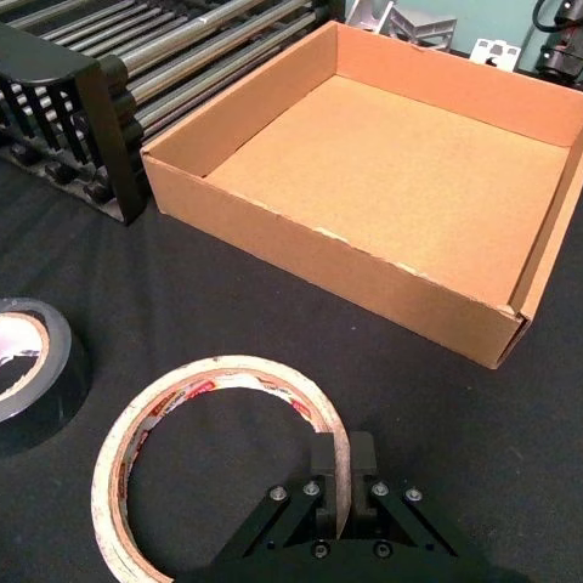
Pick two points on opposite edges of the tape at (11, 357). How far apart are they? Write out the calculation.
Physical span ~ 6.3 cm
Opposite edges: (11, 299), (11, 453)
Apparent span = 453 - 299 = 154 px
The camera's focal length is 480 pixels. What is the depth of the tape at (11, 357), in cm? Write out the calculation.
Distance = focal length * physical span / apparent span = 480 * 6.3 / 154 = 19.6 cm
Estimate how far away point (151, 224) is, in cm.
26.6
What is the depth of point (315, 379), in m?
0.208
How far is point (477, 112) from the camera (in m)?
0.340
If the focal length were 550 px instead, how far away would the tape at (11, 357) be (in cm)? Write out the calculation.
Distance = focal length * physical span / apparent span = 550 * 6.3 / 154 = 22.5 cm
